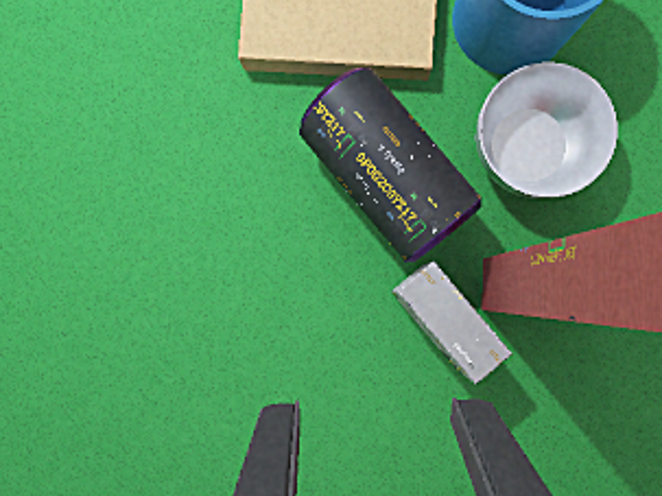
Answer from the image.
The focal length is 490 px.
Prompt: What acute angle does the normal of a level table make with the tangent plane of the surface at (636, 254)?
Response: 0°

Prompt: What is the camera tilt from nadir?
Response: 6°

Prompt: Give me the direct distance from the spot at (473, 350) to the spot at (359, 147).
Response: 5.8 inches

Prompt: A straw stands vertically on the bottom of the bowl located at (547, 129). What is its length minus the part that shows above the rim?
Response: 1.4 inches

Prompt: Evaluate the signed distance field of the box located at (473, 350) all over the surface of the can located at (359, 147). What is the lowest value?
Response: 0.3 inches

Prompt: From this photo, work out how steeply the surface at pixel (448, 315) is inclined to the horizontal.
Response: 0°

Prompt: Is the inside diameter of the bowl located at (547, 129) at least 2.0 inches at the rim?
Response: yes

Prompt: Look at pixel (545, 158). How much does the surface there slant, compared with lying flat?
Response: 0°

